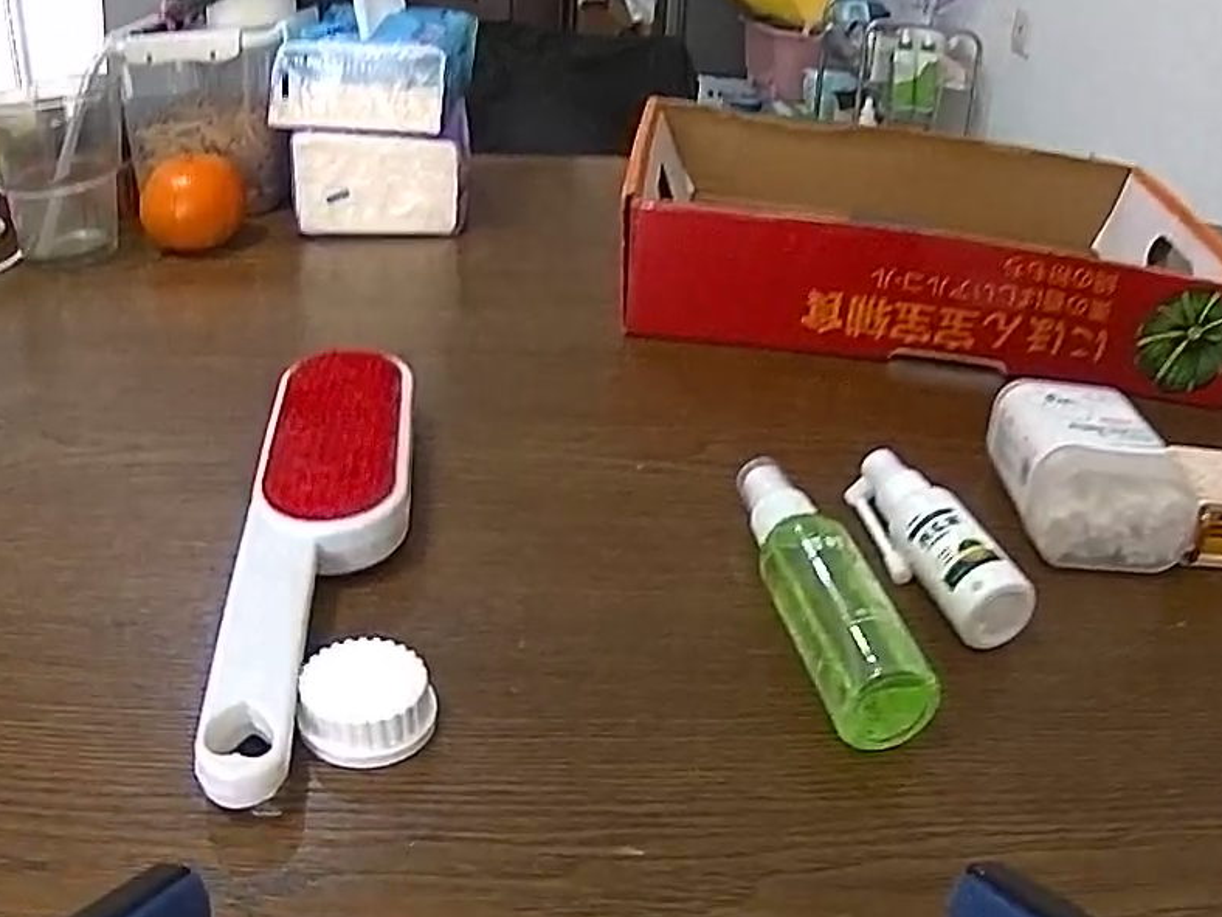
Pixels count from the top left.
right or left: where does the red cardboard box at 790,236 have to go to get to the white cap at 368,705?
left
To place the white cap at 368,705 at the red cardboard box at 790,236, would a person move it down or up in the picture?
up
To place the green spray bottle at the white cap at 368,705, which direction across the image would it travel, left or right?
left
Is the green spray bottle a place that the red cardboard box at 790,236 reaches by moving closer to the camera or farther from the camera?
closer
